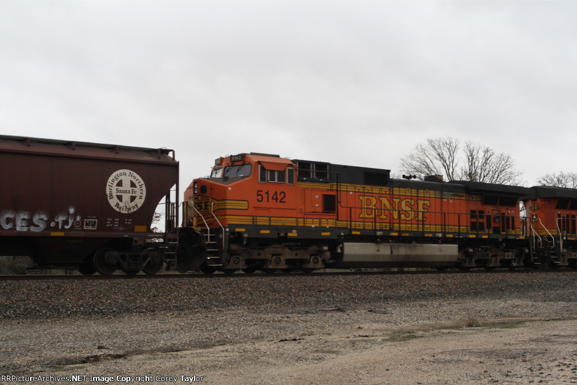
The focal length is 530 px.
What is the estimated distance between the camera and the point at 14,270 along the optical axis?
23906 millimetres

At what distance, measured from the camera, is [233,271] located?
17.0 m

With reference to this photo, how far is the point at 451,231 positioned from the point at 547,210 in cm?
689

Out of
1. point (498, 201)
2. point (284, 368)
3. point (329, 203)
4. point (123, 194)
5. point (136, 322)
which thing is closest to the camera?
point (284, 368)

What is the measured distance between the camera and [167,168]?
1473 cm

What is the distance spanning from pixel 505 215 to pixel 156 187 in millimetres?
15986

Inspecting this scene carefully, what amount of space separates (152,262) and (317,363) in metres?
9.10

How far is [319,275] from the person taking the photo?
15797 millimetres

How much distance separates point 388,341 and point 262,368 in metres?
2.48

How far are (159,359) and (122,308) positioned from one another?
12.9ft

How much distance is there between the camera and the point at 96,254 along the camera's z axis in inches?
555

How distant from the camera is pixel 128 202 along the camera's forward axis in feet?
46.4

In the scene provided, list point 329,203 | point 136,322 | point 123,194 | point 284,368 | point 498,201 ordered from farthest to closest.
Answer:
point 498,201, point 329,203, point 123,194, point 136,322, point 284,368

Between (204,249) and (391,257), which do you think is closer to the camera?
(204,249)

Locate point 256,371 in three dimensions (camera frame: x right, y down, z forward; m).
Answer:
(-0.37, 2.11, 6.23)

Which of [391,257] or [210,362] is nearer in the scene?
[210,362]

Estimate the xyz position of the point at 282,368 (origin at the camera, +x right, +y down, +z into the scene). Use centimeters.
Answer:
(-7, 212, 638)

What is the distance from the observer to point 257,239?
17.2 metres

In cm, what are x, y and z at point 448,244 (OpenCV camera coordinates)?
(637, 208, 2105)

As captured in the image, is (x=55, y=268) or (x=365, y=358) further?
(x=55, y=268)

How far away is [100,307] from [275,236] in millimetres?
7604

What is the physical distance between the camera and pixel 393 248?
19766 millimetres

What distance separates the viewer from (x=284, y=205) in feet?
57.5
